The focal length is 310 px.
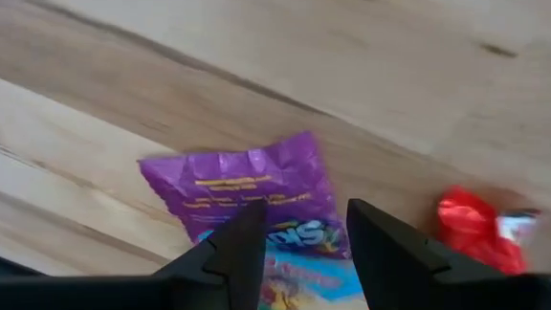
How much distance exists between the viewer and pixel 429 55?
95 millimetres

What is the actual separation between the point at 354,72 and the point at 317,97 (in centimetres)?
1.6

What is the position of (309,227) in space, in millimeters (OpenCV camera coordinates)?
(15, 32, 138)

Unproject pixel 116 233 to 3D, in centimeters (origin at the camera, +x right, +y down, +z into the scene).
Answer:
(-10.7, 5.3, 21.0)

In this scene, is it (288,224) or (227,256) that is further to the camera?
(288,224)

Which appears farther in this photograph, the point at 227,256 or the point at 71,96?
the point at 71,96

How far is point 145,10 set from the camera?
0.108m

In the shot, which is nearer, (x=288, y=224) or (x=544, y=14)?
(x=544, y=14)

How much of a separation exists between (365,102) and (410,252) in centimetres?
5.9

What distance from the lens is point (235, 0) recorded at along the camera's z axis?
3.89 inches

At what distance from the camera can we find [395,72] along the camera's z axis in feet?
0.331

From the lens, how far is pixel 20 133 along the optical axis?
0.547 ft

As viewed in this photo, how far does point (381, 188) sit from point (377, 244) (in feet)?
0.187

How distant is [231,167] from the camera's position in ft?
0.433

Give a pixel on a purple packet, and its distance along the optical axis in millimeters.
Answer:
[242, 181], 132 millimeters

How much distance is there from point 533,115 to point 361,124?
2.15 inches

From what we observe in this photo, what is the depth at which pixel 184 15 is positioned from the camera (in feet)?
0.347

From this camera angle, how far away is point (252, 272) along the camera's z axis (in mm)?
76
